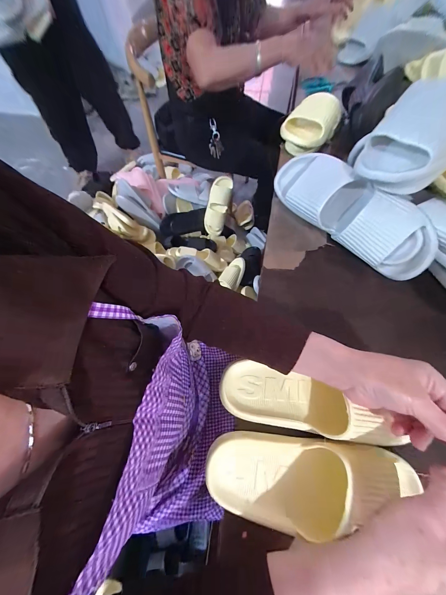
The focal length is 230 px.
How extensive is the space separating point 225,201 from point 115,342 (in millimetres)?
1052

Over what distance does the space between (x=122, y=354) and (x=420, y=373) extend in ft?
0.97

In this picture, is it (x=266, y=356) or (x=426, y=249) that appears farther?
(x=426, y=249)

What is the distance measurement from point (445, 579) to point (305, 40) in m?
1.04

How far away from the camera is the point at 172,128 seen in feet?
3.30

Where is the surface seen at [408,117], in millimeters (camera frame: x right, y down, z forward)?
(260, -253, 304)

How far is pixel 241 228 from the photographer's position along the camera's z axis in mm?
1314

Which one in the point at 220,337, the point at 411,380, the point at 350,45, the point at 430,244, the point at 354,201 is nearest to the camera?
the point at 411,380

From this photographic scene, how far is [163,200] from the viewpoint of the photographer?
46.22 inches

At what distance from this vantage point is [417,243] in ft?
1.16

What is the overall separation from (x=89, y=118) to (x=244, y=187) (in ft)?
3.47

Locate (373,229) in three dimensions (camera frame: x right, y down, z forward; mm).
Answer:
(250, -114, 367)

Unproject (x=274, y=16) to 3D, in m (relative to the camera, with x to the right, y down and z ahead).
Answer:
(0.174, -0.940, 0.735)

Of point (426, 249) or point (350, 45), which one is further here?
point (350, 45)

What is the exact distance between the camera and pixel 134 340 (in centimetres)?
23.1

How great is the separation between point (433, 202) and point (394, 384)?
352 millimetres

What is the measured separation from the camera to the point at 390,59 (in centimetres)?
57.1

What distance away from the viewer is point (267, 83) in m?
1.90

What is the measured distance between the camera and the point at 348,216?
405 millimetres

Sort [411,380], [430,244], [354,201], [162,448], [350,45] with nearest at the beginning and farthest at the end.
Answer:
[411,380] → [162,448] → [430,244] → [354,201] → [350,45]

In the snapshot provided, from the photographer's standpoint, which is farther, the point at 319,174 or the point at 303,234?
the point at 303,234

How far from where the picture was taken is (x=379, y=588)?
18.1 cm

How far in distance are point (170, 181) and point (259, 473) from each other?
1281 millimetres
